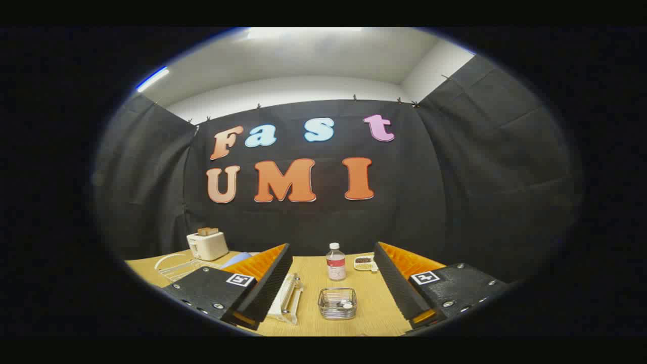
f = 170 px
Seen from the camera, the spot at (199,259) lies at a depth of 491 millimetres.
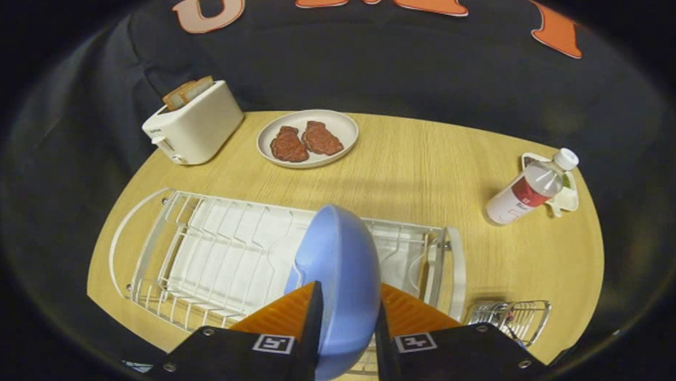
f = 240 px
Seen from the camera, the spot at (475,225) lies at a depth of 330 millimetres.
